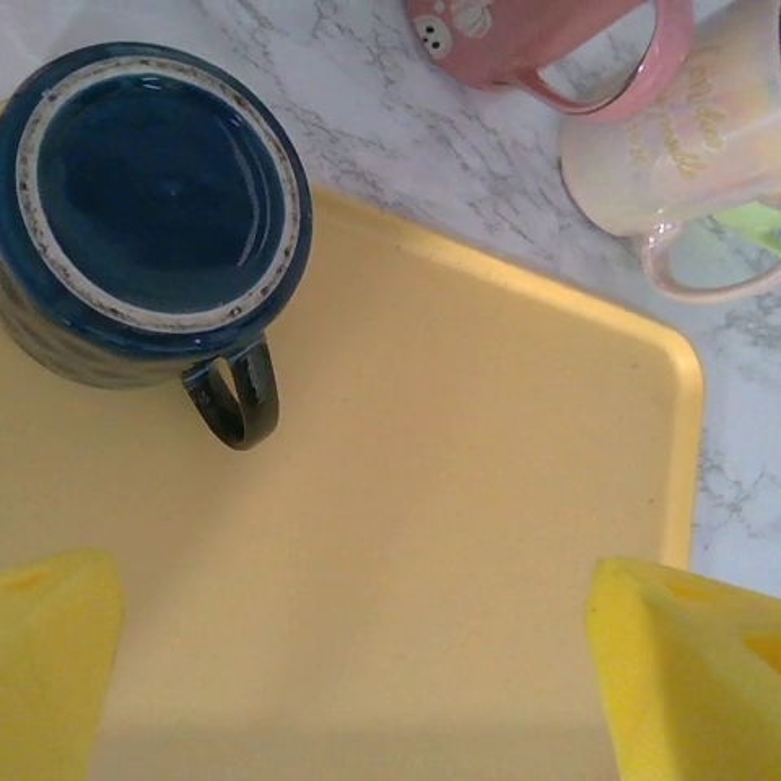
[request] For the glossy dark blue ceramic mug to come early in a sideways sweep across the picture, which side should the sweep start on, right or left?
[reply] left
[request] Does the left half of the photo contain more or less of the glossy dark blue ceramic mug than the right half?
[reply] more
